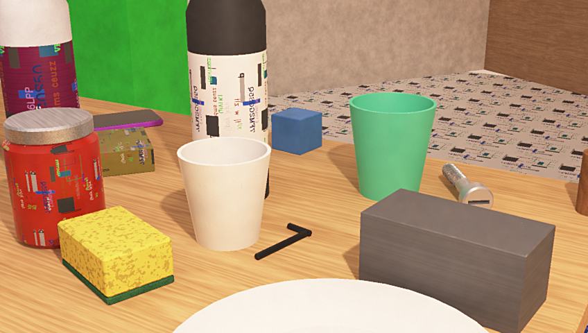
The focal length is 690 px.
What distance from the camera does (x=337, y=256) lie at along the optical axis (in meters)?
0.579

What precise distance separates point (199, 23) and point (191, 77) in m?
0.055

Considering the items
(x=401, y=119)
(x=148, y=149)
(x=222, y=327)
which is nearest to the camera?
(x=222, y=327)

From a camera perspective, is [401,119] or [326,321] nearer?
[326,321]

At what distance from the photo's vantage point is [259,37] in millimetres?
644

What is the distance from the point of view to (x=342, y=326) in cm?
47.1

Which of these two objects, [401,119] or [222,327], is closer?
[222,327]

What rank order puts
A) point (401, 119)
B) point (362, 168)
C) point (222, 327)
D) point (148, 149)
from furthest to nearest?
point (148, 149), point (362, 168), point (401, 119), point (222, 327)

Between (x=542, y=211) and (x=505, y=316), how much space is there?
23.1 cm

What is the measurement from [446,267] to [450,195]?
0.236 m

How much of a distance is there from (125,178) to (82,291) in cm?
24.9

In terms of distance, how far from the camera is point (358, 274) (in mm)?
549

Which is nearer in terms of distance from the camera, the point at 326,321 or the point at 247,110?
the point at 326,321

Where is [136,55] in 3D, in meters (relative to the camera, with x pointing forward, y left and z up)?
(1.786, 0.408, 0.288)

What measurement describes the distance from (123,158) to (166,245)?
0.267m

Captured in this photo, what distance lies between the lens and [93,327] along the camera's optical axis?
1.573 feet

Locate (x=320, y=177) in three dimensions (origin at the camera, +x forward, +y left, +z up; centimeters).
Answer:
(75.8, -2.9, -1.3)

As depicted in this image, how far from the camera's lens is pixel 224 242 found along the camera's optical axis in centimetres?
58.5

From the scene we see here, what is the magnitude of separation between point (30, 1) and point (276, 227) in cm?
32.8

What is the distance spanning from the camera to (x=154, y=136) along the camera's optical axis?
2.991ft

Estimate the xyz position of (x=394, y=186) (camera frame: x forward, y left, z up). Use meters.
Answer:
(0.681, -0.100, -0.020)

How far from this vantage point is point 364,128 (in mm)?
667

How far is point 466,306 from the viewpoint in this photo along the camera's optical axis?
0.480 m
